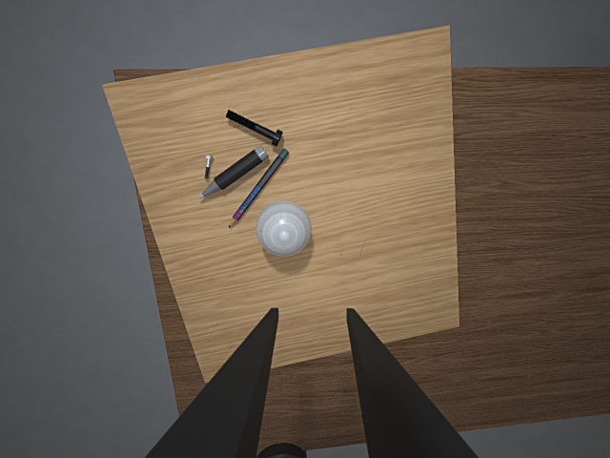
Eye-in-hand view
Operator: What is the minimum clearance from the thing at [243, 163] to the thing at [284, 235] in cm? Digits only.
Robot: 4.8
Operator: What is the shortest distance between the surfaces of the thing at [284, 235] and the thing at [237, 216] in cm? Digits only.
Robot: 2.2
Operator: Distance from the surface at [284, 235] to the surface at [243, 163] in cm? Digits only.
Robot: 10.1
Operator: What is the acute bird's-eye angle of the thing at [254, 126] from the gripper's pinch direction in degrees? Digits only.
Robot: 25
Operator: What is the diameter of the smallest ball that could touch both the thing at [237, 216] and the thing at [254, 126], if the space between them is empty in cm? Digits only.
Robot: 0.7
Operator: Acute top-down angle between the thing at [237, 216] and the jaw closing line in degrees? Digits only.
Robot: 51
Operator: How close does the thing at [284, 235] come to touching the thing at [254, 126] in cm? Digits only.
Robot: 6.5
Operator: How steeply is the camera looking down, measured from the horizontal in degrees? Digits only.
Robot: 75
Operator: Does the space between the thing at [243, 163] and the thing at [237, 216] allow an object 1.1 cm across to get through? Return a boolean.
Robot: False
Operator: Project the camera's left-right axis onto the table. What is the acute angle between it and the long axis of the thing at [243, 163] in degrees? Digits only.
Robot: 34
